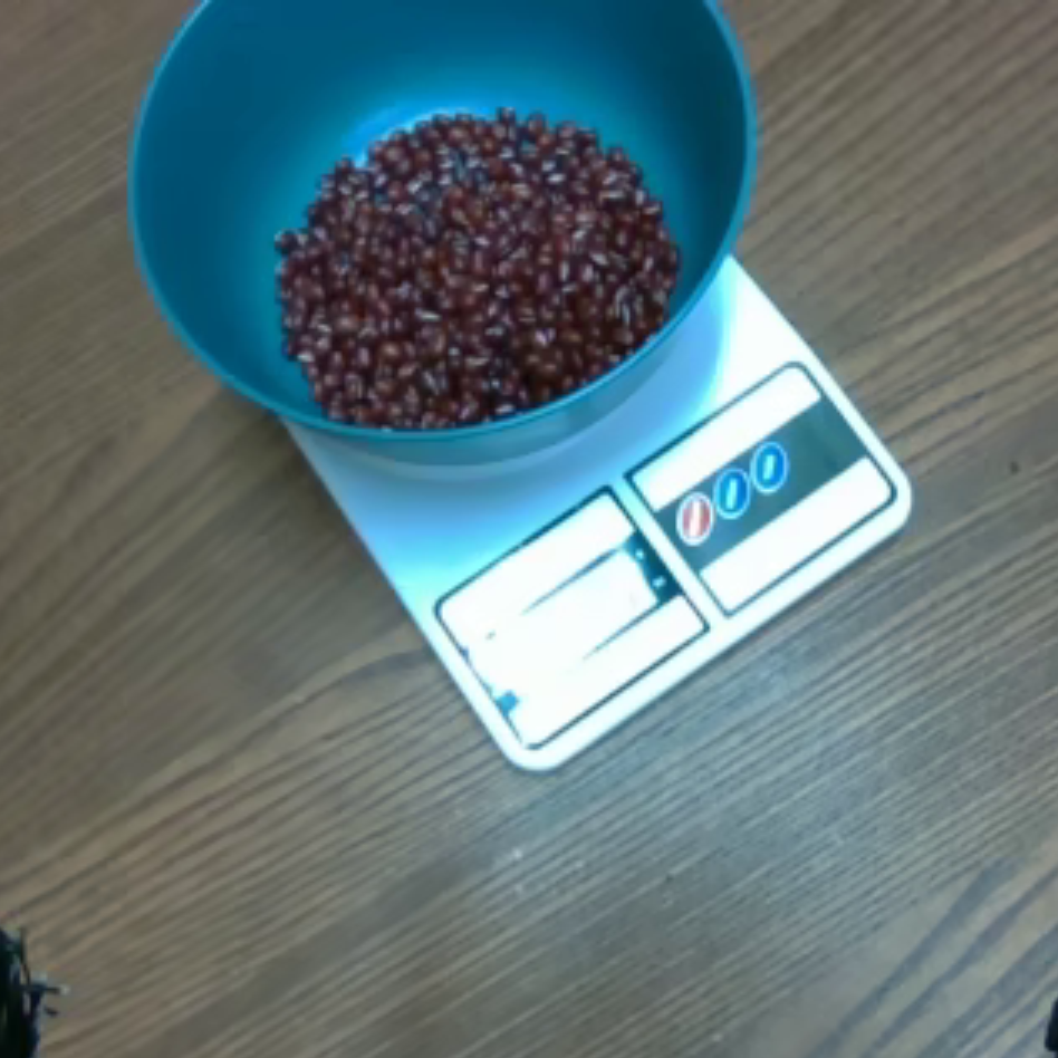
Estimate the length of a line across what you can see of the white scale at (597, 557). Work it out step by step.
Physical size ≈ 15.2 cm
Edge pixels: (410, 608), (805, 344)
Size in the image = √((805 - 410)² + (608 - 344)²) = 475 px
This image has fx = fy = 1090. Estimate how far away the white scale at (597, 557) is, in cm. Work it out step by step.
Depth = focal length · physical size / size in the image = 1090 · 15.2 / 475 = 34.9 cm
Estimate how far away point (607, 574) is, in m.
0.34
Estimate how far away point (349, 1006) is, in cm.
33.5
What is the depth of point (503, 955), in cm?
33.4
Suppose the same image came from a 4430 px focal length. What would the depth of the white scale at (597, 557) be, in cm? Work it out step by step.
Depth = focal length · physical size / size in the image = 4430 · 15.2 / 475 = 141.8 cm
